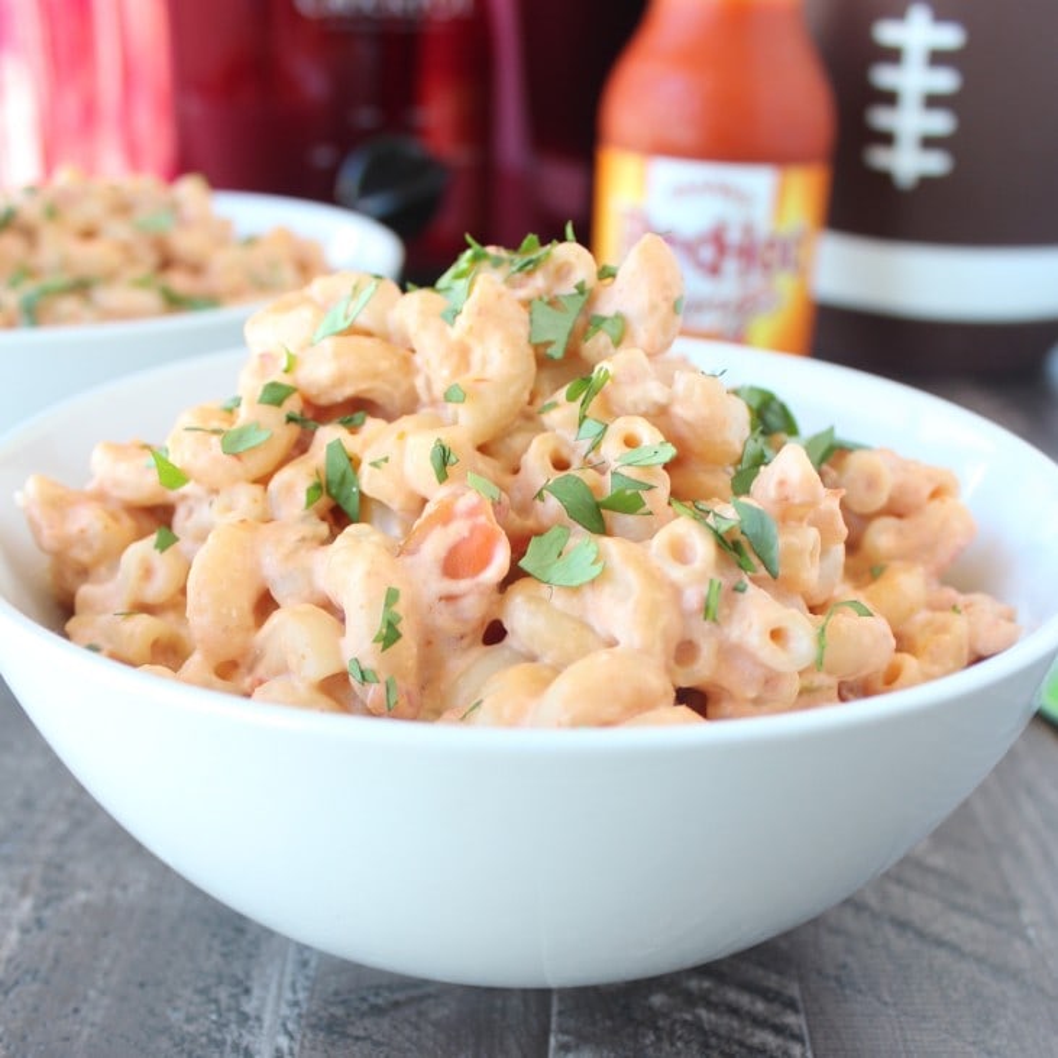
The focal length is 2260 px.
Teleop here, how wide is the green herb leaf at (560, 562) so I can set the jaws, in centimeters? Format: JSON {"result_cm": 1.1}
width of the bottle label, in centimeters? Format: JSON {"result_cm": 6.5}
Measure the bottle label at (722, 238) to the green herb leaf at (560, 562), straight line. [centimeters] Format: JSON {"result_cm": 27.0}
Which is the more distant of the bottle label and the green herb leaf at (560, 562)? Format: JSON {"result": "bottle label"}
